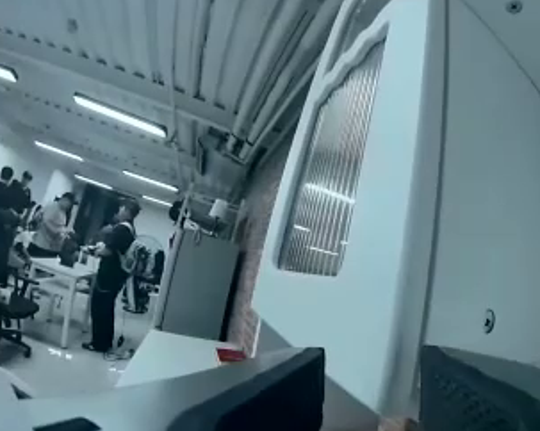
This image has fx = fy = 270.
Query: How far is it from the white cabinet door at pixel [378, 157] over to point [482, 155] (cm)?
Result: It's about 7 cm.
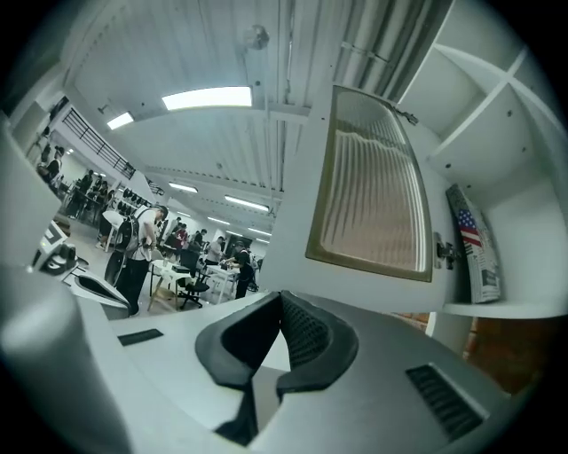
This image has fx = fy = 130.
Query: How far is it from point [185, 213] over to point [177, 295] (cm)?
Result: It's about 311 cm.
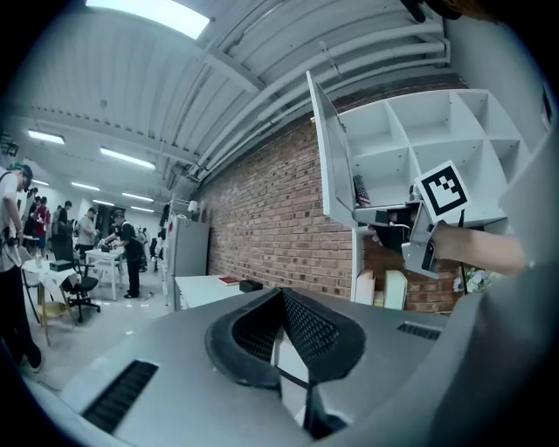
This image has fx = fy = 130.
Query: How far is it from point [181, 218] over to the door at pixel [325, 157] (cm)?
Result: It's about 204 cm.
